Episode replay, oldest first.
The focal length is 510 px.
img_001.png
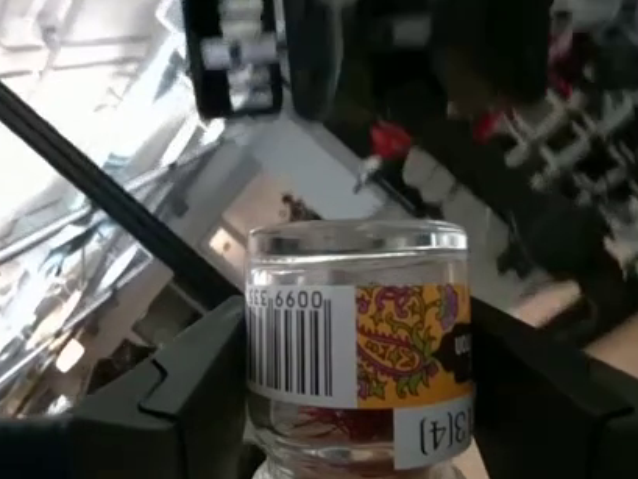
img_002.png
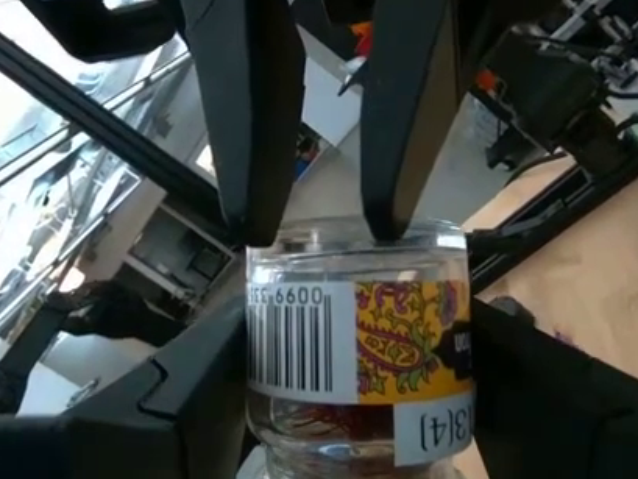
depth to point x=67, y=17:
14 cm
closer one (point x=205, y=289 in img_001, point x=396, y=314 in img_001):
Point x=396, y=314 in img_001
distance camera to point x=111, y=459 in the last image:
4 cm
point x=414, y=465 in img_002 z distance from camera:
8 cm
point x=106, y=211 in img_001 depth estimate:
69 cm
